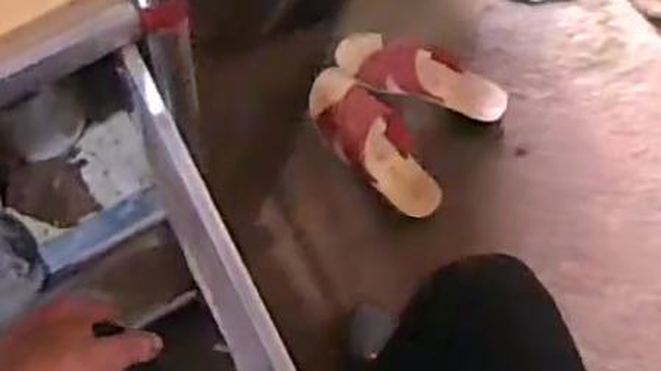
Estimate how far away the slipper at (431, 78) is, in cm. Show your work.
Opposite edges: (334, 50), (508, 101)
Physical size across the view ≈ 24.9 cm
Size in pixels = √((508 - 334)² + (101 - 50)²) = 181 px
Focal length ≈ 850 px
Depth = focal length · physical size / size in pixels = 850 · 24.9 / 181 = 116.9 cm
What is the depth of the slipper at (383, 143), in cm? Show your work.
Opposite edges: (314, 79), (440, 205)
Physical size across the view ≈ 23.7 cm
Size in pixels = √((440 - 314)² + (205 - 79)²) = 178 px
Depth = focal length · physical size / size in pixels = 850 · 23.7 / 178 = 113.2 cm
